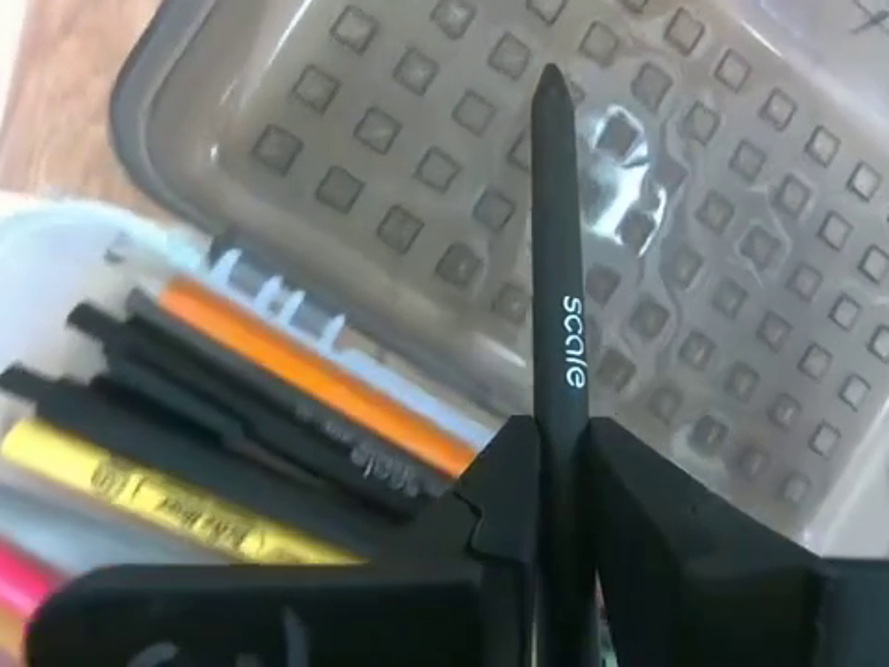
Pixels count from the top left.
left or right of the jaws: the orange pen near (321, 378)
Left
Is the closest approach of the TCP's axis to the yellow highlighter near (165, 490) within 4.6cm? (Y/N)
N
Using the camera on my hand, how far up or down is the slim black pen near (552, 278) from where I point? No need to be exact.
3cm up
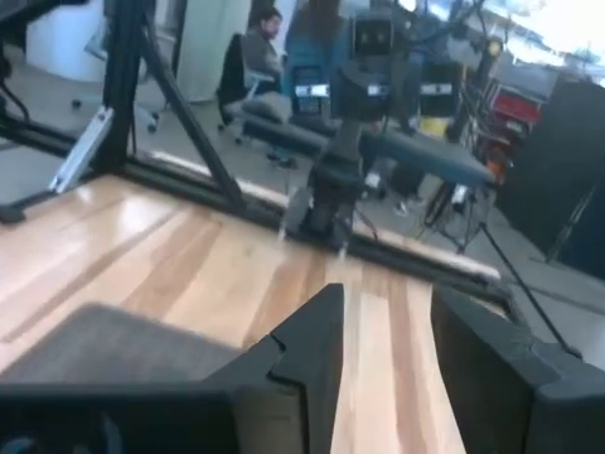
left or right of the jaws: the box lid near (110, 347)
Left
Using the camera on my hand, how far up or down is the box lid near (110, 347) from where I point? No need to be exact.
13cm down
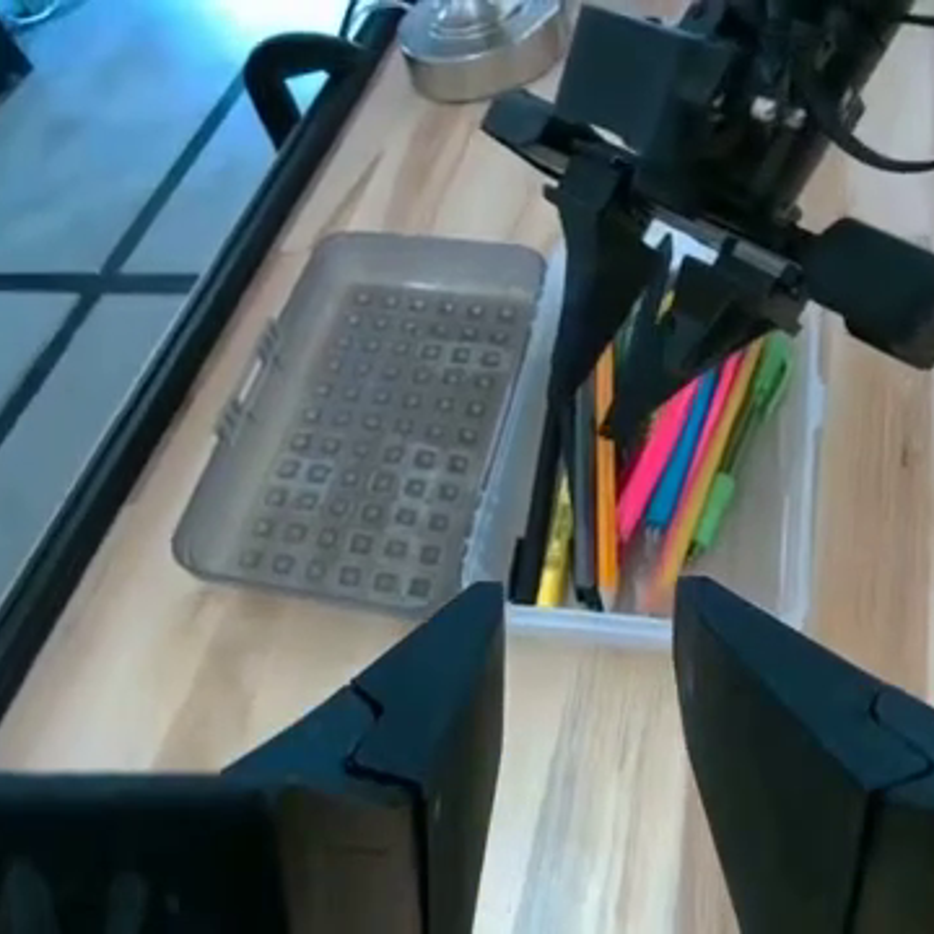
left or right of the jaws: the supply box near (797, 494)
Right
